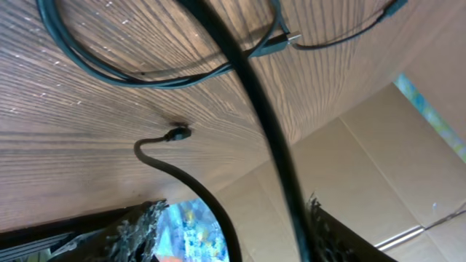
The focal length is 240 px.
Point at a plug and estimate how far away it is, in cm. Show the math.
Location: (180, 133)
Edge pixels: (165, 138), (190, 130)
Apparent span = sqrt((190 - 165)**2 + (138 - 130)**2) = 26 px
Actual span ~ 3.1 cm
Depth = focal length * actual span / apparent span = 240 * 3.1 / 26 = 28.6 cm
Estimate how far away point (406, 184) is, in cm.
77.3
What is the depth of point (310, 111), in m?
0.549
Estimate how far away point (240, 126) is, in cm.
38.0
